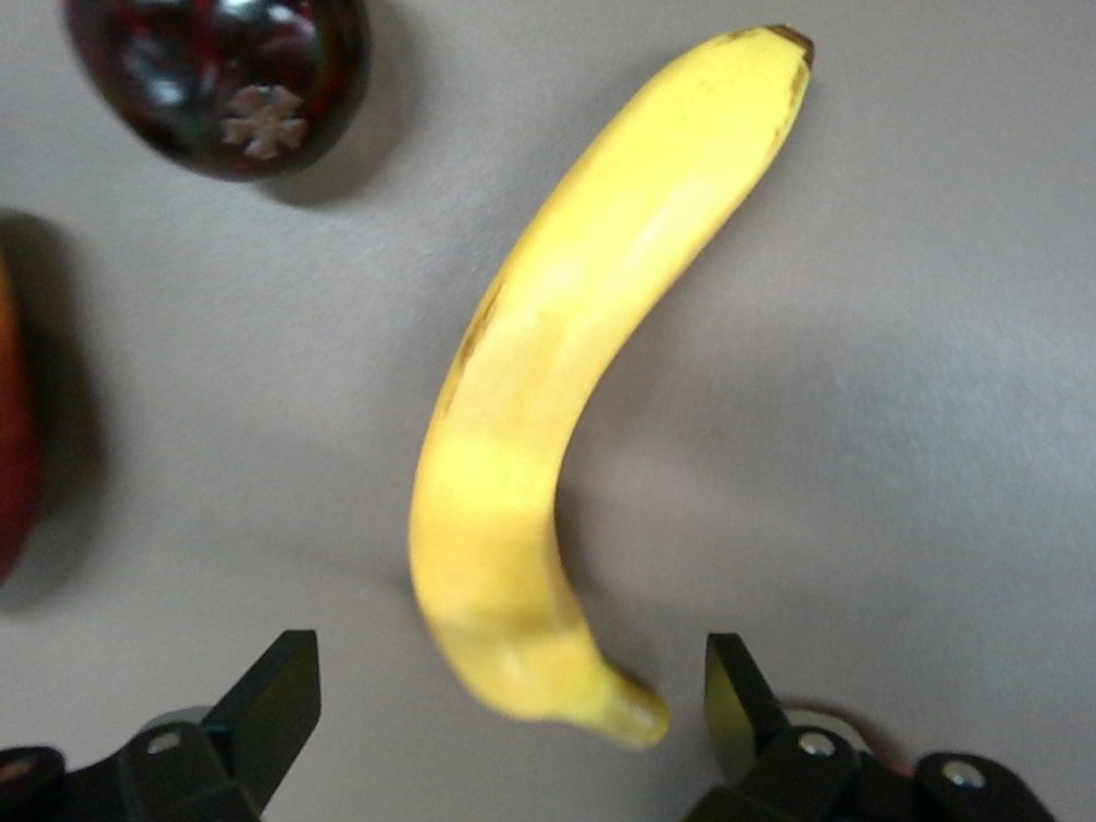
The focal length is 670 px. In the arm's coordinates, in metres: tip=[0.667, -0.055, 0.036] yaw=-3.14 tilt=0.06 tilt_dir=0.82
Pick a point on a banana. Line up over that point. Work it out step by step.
Banana: pixel (565, 379)
Spot straight below the gripper: (513, 660)
Offset right in the picture ≈ 0.014 m
Offset up in the picture ≈ 0.072 m
Picture right, in the arm's axes = (cos(yaw), sin(yaw)) = (cos(-3.14), sin(-3.14)) = (-1.000, -0.002)
Picture up, in the arm's axes = (-sin(yaw), cos(yaw)) = (0.002, -1.000)
Move = offset right · picture right + offset up · picture up = 0.014 · (-1.000, -0.002) + 0.072 · (0.002, -1.000) = (-0.014, -0.072) m
New position = tip + move = (0.667, -0.055) + (-0.014, -0.072) = (0.653, -0.127) m
Length of the move = √((-0.014)² + (-0.072)²) = 0.073 m
Lined up already (within 0.02 m)? 0.073 ≥ 0.02, so no
